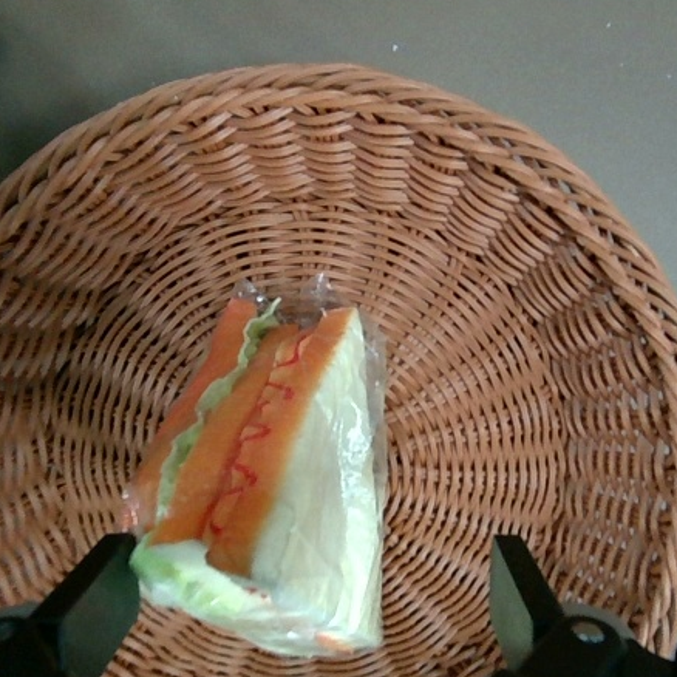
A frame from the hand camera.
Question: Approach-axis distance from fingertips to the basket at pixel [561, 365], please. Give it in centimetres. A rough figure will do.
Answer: 9

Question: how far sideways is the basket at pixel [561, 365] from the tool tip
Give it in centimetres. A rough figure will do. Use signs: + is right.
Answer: +9

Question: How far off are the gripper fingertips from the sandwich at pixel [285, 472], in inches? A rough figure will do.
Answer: 1

